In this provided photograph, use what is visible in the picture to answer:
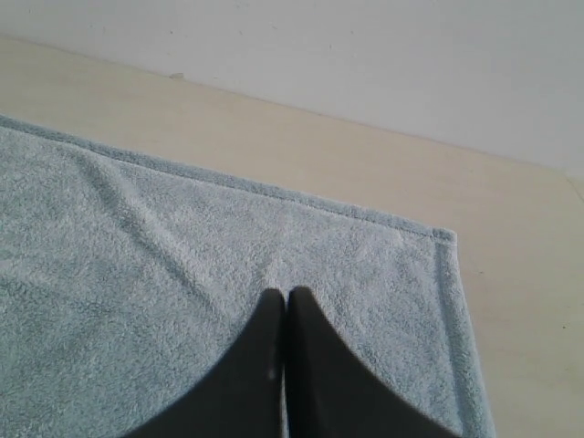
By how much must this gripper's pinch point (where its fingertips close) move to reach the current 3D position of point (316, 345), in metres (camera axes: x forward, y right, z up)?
(-0.034, 0.005, 0.004)

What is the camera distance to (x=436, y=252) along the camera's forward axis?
0.445 meters

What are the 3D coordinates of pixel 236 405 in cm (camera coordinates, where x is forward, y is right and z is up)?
(6.6, -0.8, -3.0)

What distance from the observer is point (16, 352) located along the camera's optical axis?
27.9cm

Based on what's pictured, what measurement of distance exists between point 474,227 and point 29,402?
0.432 meters

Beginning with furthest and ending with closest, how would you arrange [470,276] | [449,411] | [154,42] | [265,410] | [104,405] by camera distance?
[154,42], [470,276], [449,411], [104,405], [265,410]

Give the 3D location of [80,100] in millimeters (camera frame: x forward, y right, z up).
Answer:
(559, -258, 121)

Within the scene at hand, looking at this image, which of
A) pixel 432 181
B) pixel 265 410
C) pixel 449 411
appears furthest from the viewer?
pixel 432 181

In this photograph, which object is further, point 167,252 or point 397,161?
point 397,161

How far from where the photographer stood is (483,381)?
0.329m

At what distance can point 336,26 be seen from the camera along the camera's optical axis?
59.1 cm

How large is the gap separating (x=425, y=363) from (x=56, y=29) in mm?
653

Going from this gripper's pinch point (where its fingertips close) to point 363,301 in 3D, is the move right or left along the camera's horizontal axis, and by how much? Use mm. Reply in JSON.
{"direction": "right", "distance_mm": 61}

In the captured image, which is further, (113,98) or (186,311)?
(113,98)

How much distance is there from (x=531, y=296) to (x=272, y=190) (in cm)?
26.7

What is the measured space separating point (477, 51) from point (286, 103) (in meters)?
0.265

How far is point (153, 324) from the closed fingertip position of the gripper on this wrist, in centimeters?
22.2

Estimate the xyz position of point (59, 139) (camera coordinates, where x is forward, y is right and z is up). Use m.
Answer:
(0.481, -0.244, 0.064)

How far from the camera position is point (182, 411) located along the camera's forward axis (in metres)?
0.065

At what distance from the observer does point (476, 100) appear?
0.622 metres

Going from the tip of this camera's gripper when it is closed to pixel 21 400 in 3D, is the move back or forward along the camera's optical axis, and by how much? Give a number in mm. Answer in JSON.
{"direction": "forward", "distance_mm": 136}

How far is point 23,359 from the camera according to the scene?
0.906 feet

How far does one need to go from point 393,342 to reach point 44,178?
34.2cm

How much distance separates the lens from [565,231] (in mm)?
528

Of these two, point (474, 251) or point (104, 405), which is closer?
point (104, 405)

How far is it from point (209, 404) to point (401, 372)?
11.27 inches

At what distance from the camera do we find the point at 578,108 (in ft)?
1.992
